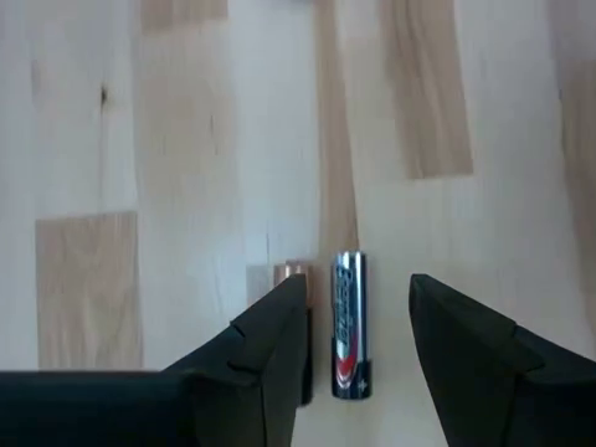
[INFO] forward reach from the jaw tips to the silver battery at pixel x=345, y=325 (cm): 1.6
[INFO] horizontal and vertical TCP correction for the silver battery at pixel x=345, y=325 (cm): 0.2 left, 2.0 down
